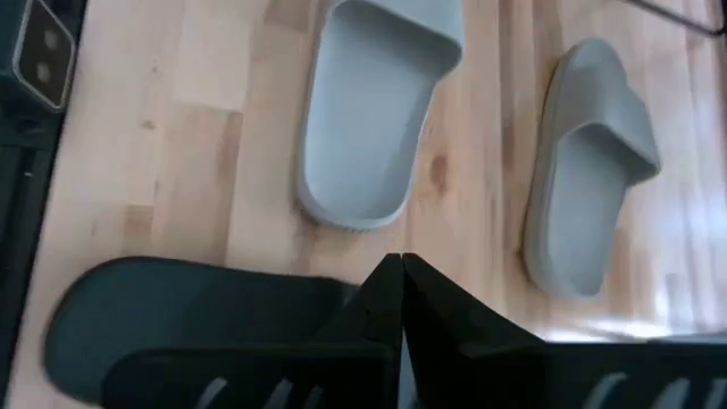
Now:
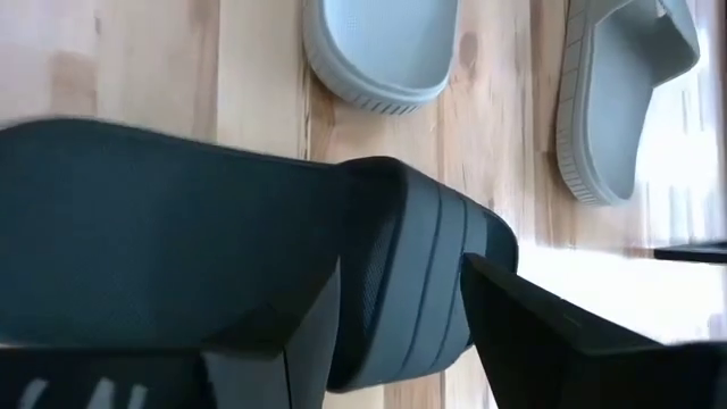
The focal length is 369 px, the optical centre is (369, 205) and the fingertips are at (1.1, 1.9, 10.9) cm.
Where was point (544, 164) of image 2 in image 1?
[516, 261]
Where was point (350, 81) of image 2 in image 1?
[321, 217]
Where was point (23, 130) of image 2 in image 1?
[108, 264]
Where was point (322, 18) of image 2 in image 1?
[303, 176]
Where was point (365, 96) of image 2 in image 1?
[334, 225]
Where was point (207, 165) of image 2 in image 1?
[220, 279]
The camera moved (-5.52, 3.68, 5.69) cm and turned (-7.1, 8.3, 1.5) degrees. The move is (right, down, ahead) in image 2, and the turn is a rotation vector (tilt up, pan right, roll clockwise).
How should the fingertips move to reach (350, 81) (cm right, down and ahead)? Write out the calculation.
In image 1: (321, 217)
Lens distortion: small
Without the rotation = (321, 217) rotated by (7.1, -8.3, -1.5) degrees = (265, 173)
Parallax in y = 173 - 81 = 92 px
Pixels from centre = 173 - 205 = -32 px
Depth = (focal length * move down - pixels from centre * move ahead) / parallax = (369 * 3.68 - (-32) * 5.69) / 92 = (1357.92 - (-182.08)) / 92 = 1540 / 92 = 16.7 cm
Right of the camera = (x - centre x) * depth / focal length = (350 - 369) * 16.7 / 369 = -0.9 cm
Down from the camera = (y - centre y) * depth / focal length = (81 - 205) * 16.7 / 369 = -5.6 cm
Offset = (right, down, depth) - fingertips = (-0.9, -5.6, 16.7) - (1.1, 1.9, 10.9) = (-2.0, -7.5, 5.8) cm
Between the fingers? no
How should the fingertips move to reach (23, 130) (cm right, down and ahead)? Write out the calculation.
In image 1: (108, 264)
Lens distortion: small
Without the rotation = (108, 264) rotated by (7.1, -8.3, -1.5) degrees = (24, 230)
Parallax in y = 230 - 130 = 100 px
Pixels from centre = 230 - 205 = 25 px
Depth = (focal length * move down - pixels from centre * move ahead) / parallax = (369 * 3.68 - 25 * 5.69) / 100 = (1357.92 - 142.25) / 100 = 1215.67 / 100 = 12.2 cm
Right of the camera ≈ -11.7 cm
Down from the camera ≈ -2.5 cm
Offset = (right, down, depth) - fingertips = (-11.7, -2.5, 12.2) - (1.1, 1.9, 10.9) = (-12.8, -4.4, 1.3) cm
Between the fingers? no
